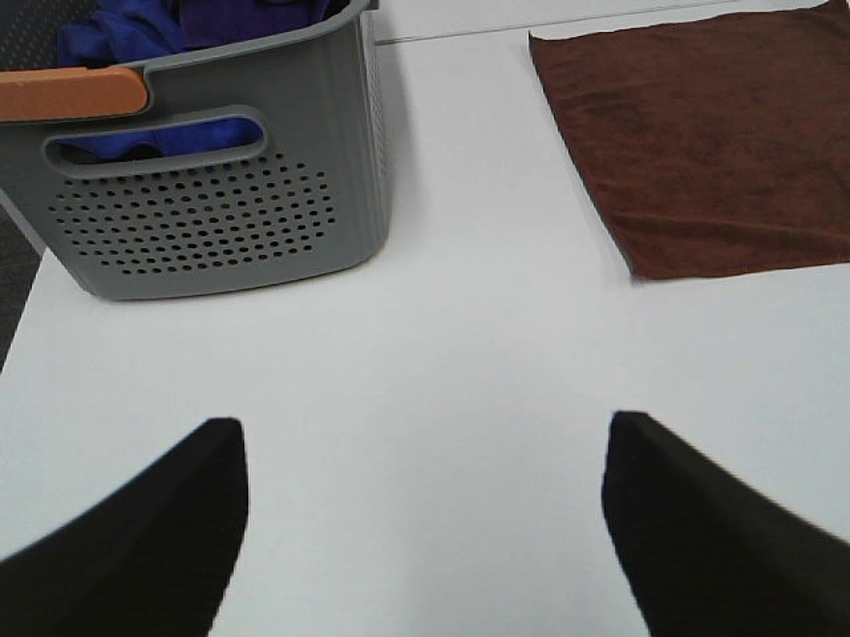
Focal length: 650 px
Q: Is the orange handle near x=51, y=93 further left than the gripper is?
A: yes
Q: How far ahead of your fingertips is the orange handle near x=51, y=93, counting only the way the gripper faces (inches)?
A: 9.3 inches
